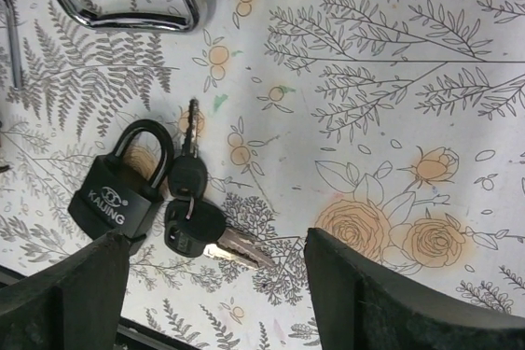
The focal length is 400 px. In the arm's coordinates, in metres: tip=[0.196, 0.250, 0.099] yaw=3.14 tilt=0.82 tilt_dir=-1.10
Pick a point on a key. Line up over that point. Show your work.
Key: at (188, 176)
Where the gripper would land: (292, 194)
Error right in the picture ≈ -0.064 m
Error up in the picture ≈ 0.008 m
Picture right, in the arm's axes = (cos(yaw), sin(yaw)) = (cos(3.14), sin(3.14)) = (-1.000, 0.002)
Picture up, in the arm's axes = (-sin(yaw), cos(yaw)) = (-0.002, -1.000)
Move = error right * picture right + error up * picture up = -0.064 * (-1.000, 0.002) + 0.008 * (-0.002, -1.000) = (0.064, -0.008) m
New position = tip + move = (0.196, 0.250) + (0.064, -0.008) = (0.260, 0.242) m
Distance to move = sqrt(0.064^2 + (-0.008)^2) = 0.064 m
Lined up to begin with (within 0.02 m)? 0.064 >= 0.02, so no
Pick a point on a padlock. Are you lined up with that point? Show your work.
Padlock: at (117, 202)
Where the gripper would land: (292, 194)
Error right in the picture ≈ -0.106 m
Error up in the picture ≈ -0.008 m
Picture right, in the arm's axes = (cos(yaw), sin(yaw)) = (cos(3.14), sin(3.14)) = (-1.000, 0.002)
Picture up, in the arm's axes = (-sin(yaw), cos(yaw)) = (-0.002, -1.000)
Move = error right * picture right + error up * picture up = -0.106 * (-1.000, 0.002) + (-0.008) * (-0.002, -1.000) = (0.106, 0.008) m
New position = tip + move = (0.196, 0.250) + (0.106, 0.008) = (0.302, 0.258) m
Distance to move = sqrt(0.106^2 + 0.008^2) = 0.106 m
Lined up (within 0.02 m)? 0.106 >= 0.02, so no
